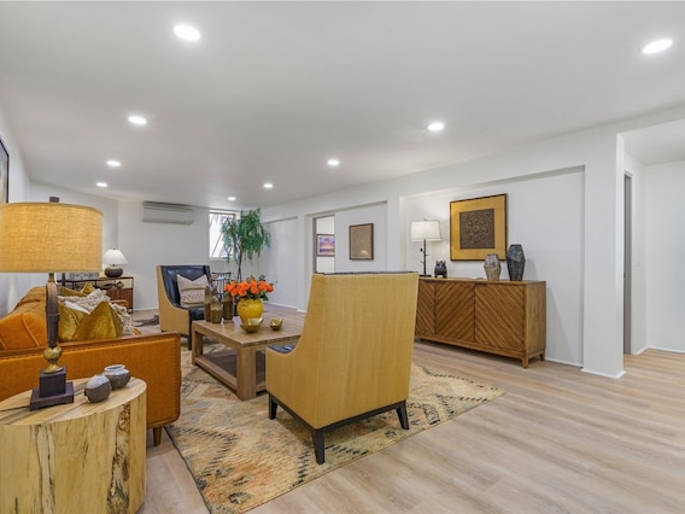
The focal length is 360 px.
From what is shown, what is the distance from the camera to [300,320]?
625 cm

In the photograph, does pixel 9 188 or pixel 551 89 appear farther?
pixel 9 188

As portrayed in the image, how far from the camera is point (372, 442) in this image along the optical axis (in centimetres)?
218

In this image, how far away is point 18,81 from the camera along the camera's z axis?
2678 millimetres

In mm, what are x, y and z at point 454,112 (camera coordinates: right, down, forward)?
(995, -1280, 3126)

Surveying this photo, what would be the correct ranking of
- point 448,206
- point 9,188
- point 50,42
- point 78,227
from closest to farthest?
point 78,227, point 50,42, point 9,188, point 448,206

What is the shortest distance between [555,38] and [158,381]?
305cm

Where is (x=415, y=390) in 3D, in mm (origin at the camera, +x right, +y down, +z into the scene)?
(628, 1138, 3019)

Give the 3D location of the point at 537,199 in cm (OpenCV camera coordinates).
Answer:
(227, -67, 406)

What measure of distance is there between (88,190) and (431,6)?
278 inches

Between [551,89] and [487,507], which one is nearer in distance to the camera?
[487,507]

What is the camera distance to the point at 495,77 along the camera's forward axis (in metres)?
2.52

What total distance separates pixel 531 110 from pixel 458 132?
2.31 feet

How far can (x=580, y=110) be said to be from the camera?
9.97 ft

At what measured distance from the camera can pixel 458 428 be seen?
2.34 metres

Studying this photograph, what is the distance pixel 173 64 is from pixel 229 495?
8.48 feet

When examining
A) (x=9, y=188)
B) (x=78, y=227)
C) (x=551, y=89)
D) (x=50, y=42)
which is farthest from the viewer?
(x=9, y=188)

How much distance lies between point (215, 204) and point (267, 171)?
3493 mm

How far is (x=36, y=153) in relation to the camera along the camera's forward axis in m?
4.51

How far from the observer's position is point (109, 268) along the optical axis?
6.87m

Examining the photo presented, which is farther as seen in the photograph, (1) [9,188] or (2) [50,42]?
(1) [9,188]

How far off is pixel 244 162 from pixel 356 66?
2.81 meters

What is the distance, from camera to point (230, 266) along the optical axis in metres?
9.22
